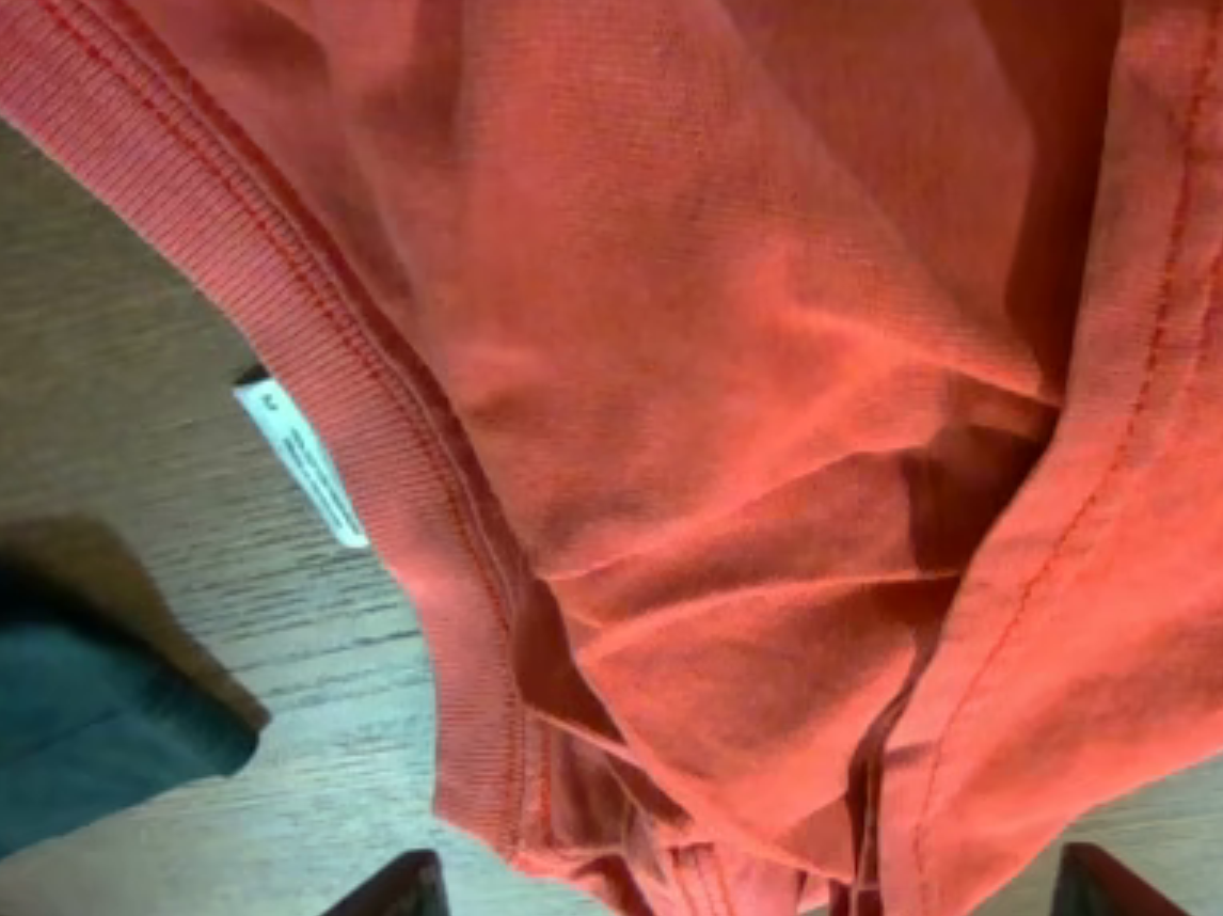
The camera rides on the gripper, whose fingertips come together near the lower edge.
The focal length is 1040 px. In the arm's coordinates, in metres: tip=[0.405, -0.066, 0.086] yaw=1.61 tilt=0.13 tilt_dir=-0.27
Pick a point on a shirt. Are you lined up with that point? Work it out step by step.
Shirt: at (789, 597)
Where the gripper would land: (767, 550)
Gap right in the image ≈ 0.003 m
Gap up in the image ≈ -0.008 m
Image right, in the arm's axes = (cos(yaw), sin(yaw)) = (cos(1.61), sin(1.61)) = (-0.039, 0.999)
Image up, in the arm's axes = (-sin(yaw), cos(yaw)) = (-0.999, -0.039)
Move = gap right × image right + gap up × image up = 0.003 × (-0.039, 0.999) + (-0.008) × (-0.999, -0.039) = (0.008, 0.003) m
Goal = tip + move = (0.405, -0.066) + (0.008, 0.003) = (0.413, -0.063) m
Length of the move = √(0.008² + 0.003²) = 0.009 m
Lined up (within 0.02 m)? 0.009 < 0.02, so yes
